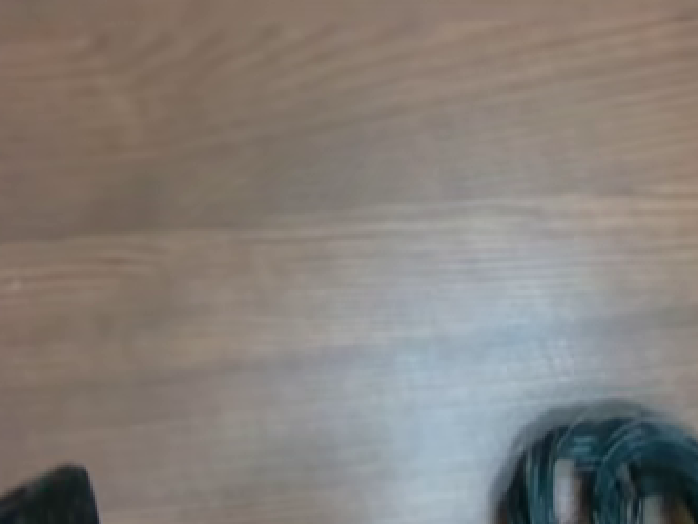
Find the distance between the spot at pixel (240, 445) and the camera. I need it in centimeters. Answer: 33.1
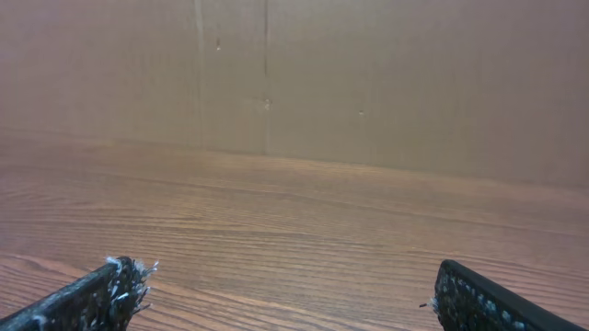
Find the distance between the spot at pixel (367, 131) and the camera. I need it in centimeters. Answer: 59.9
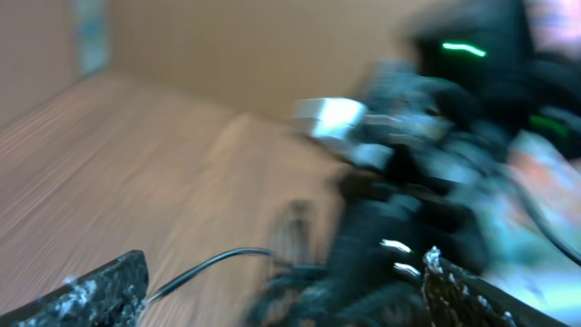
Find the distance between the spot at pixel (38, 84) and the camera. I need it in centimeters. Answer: 60.7
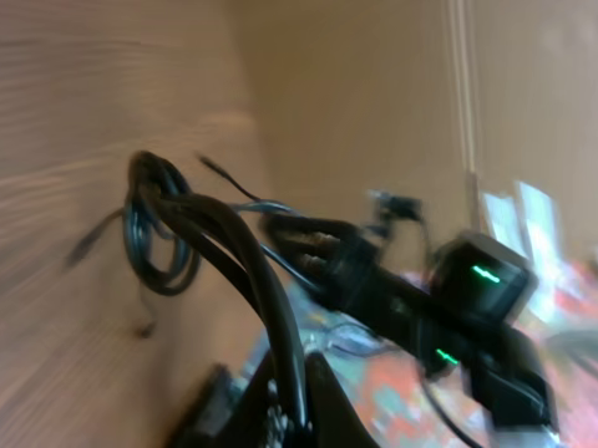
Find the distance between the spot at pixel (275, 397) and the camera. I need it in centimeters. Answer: 6.9
